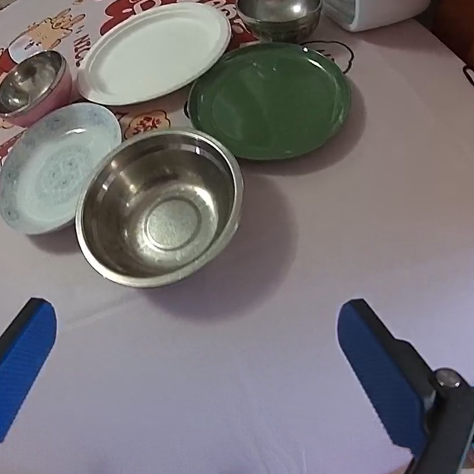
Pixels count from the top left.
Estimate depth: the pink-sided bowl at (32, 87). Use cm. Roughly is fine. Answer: That's 46cm.
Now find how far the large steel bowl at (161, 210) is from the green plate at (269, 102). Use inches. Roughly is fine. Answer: Roughly 7in.
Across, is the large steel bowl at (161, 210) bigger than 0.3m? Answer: no
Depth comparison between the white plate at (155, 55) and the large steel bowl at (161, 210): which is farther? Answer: The white plate is further.
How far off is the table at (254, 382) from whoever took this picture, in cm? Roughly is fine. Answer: It's roughly 26cm from the lens.
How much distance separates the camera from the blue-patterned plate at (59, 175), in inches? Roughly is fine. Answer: Roughly 16in from the viewpoint.
